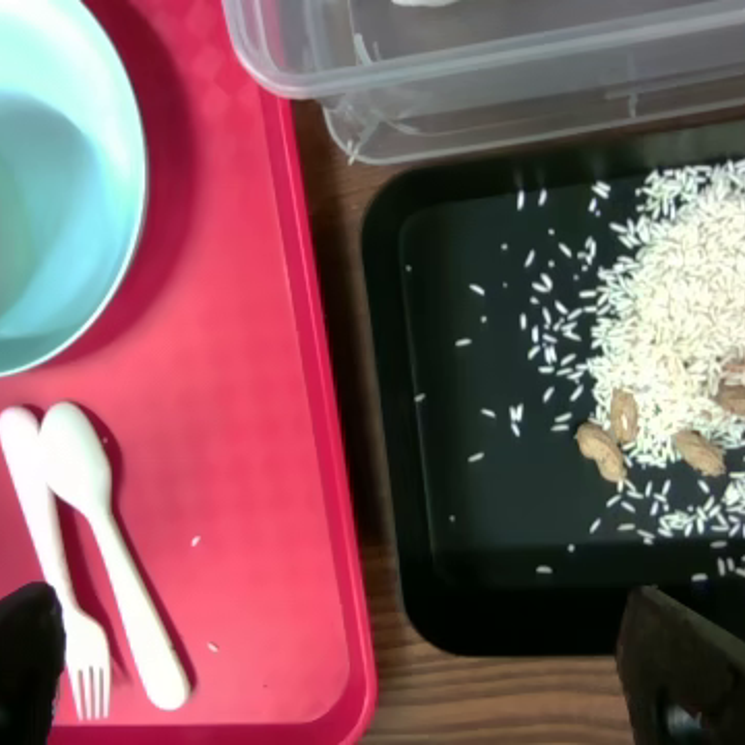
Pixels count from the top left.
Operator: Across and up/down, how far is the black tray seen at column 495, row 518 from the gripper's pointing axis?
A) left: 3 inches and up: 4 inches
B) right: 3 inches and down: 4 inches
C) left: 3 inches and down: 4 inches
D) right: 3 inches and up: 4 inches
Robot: B
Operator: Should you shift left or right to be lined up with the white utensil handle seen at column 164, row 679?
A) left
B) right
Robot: A
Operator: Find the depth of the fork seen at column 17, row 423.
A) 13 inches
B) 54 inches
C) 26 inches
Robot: A
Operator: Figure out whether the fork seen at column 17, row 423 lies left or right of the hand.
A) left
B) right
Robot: A
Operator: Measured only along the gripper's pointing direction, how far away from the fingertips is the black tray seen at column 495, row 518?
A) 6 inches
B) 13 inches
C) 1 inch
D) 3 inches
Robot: A
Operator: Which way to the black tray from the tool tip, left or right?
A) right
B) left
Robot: A
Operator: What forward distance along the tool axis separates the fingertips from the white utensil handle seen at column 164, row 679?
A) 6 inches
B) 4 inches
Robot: A
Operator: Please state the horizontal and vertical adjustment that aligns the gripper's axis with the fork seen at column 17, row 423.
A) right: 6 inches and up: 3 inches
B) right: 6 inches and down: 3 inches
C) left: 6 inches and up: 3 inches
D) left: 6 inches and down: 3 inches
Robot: D
